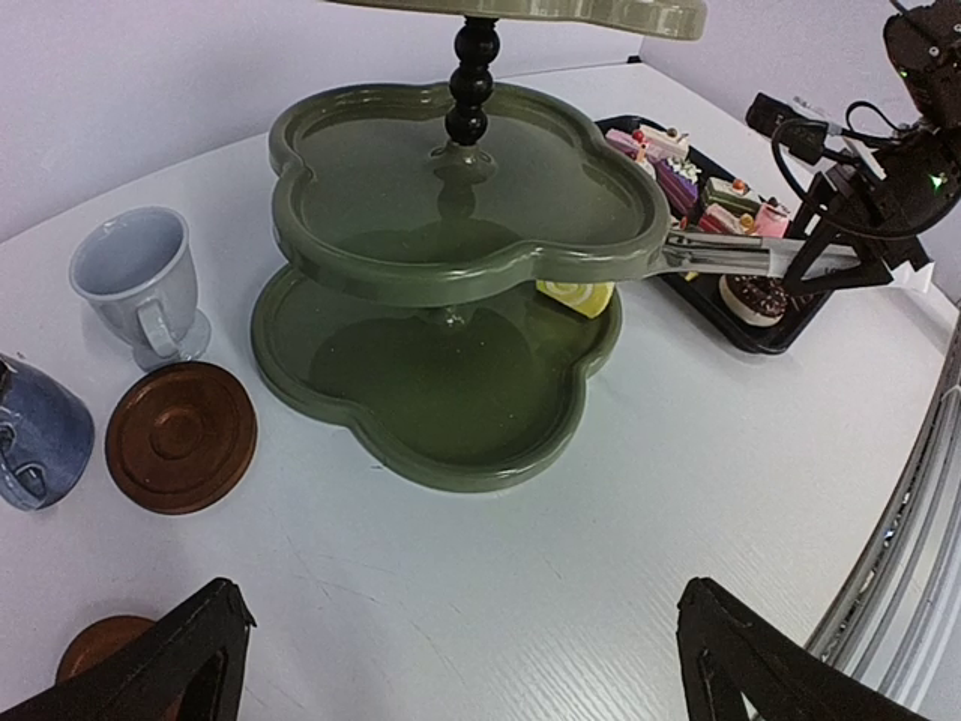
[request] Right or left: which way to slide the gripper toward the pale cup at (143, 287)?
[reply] Left, I think.
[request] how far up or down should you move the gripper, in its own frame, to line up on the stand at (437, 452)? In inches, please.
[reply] The gripper's vertical error to the stand at (437, 452), expressed in its own frame, is 4.0 in down.
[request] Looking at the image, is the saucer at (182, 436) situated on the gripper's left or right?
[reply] Left, I think.
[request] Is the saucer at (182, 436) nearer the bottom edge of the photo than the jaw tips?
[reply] No.
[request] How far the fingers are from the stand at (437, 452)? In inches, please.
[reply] My estimate: 8.7 in.
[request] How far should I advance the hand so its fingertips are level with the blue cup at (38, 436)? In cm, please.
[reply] Roughly 12.7 cm.
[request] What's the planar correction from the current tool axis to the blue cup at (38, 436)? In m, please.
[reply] Shift 0.264 m to the left and 0.060 m down.
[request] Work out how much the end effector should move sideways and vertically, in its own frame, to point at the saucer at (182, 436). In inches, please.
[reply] In the gripper's frame, pointing the fingers straight at the saucer at (182, 436) calls for a shift of 7.3 in to the left and 3.5 in down.
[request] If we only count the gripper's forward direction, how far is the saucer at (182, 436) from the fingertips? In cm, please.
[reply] Around 18.2 cm forward.
